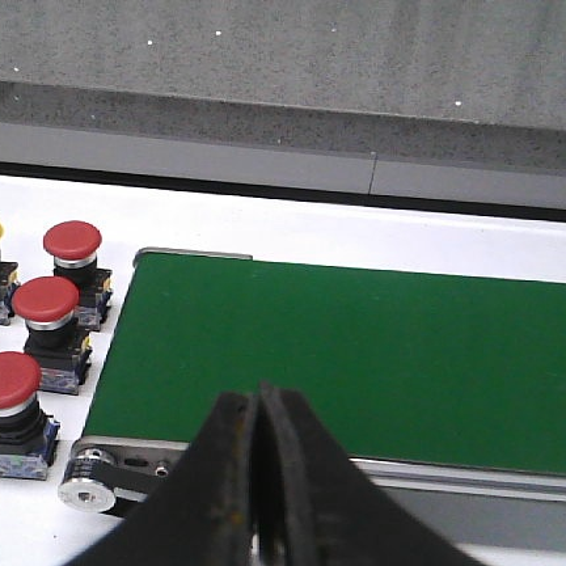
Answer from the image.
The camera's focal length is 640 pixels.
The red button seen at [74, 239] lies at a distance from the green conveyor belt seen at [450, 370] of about 25.3 centimetres.
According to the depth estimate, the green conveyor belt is 36.6 centimetres from the camera.
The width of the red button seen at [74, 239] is 3.8 centimetres.
